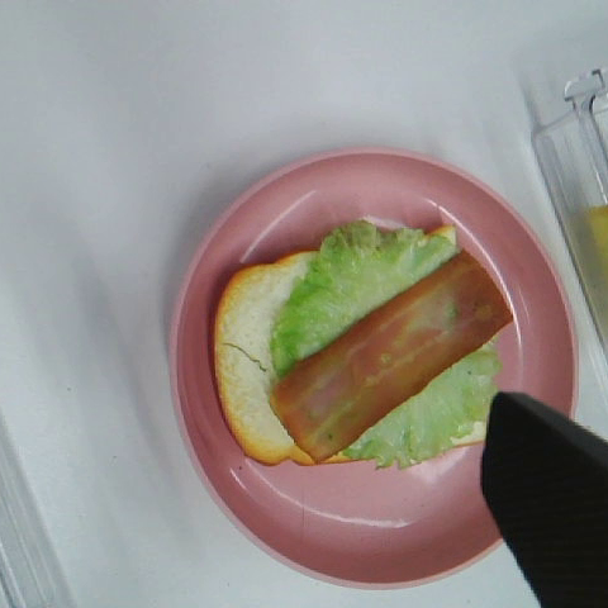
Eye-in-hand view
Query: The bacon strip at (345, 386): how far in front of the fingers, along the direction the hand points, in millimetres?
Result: 154 mm
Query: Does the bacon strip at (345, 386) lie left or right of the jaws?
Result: right
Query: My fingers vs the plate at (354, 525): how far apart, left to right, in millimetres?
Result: 61 mm to the right
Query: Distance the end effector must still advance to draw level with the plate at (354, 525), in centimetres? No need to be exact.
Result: 15 cm
